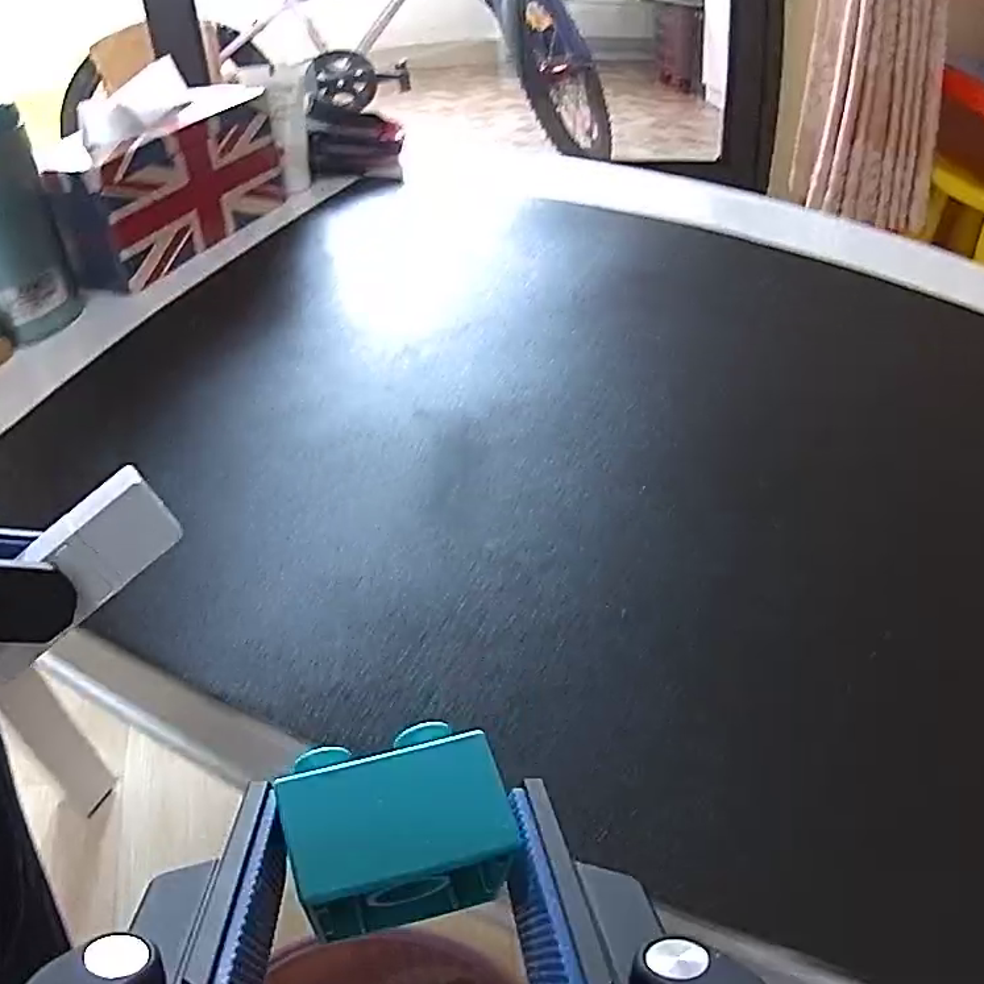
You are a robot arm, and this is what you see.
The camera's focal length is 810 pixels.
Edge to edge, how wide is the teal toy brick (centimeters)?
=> 3 centimetres
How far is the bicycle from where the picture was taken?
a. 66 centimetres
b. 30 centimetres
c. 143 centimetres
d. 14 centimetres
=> c
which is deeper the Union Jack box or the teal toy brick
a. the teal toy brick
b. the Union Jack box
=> b
